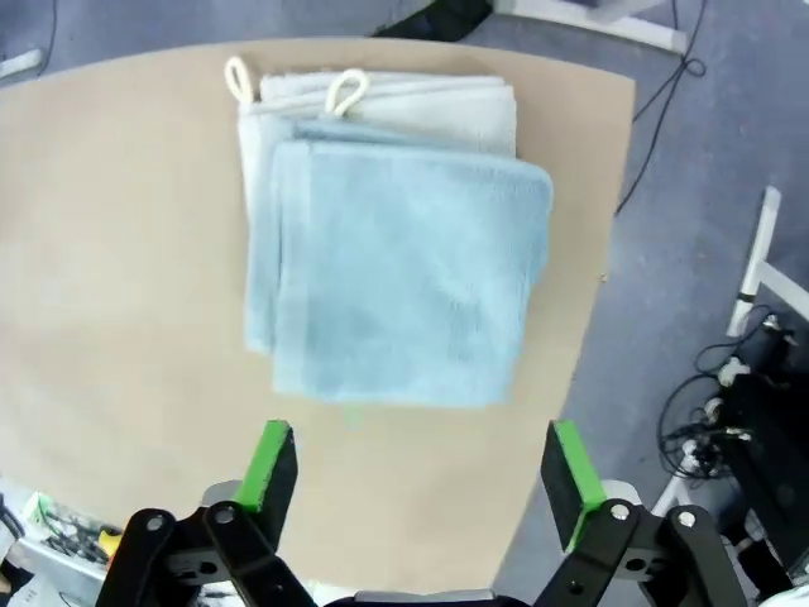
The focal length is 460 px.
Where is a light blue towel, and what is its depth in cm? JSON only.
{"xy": [392, 291], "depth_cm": 26.6}
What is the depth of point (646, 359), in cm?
133.8
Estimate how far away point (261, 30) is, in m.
0.993
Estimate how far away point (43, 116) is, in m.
0.284
